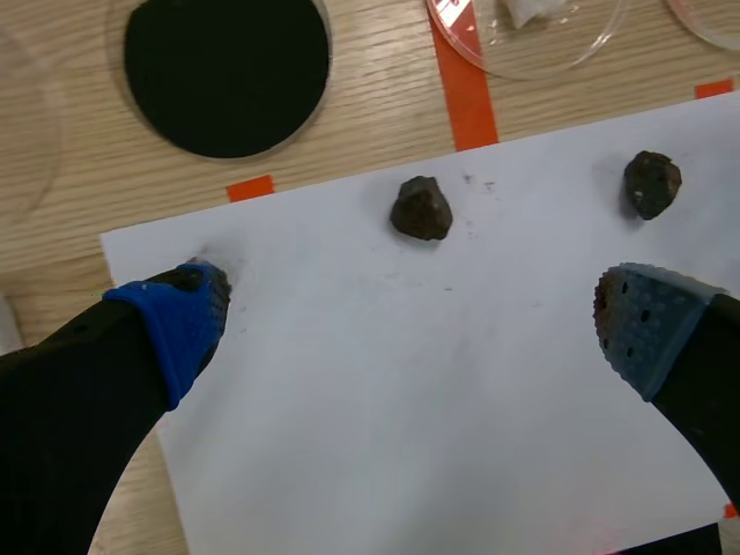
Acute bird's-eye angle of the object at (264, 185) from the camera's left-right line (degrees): 13 degrees
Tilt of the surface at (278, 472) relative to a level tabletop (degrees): 0 degrees
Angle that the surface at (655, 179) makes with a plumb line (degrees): 31 degrees
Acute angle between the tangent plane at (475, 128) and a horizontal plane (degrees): 0 degrees
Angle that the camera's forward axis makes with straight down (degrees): 6 degrees
